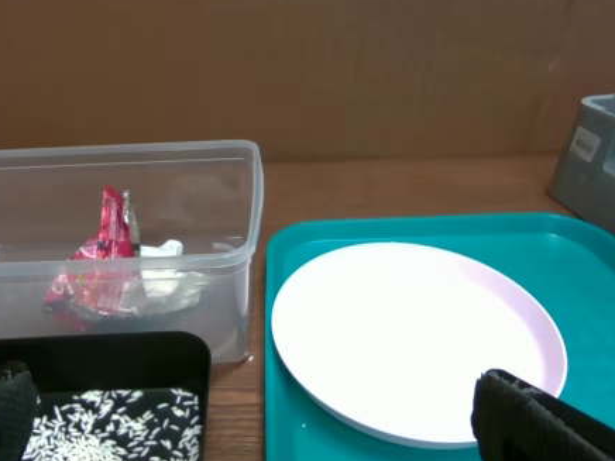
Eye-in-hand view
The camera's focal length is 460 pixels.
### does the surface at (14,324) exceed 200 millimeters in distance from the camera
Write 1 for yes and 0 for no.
1

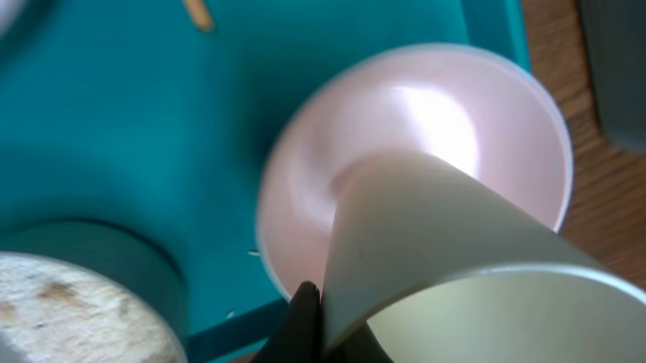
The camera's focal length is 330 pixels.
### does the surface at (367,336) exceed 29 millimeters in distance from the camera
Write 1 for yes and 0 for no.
1

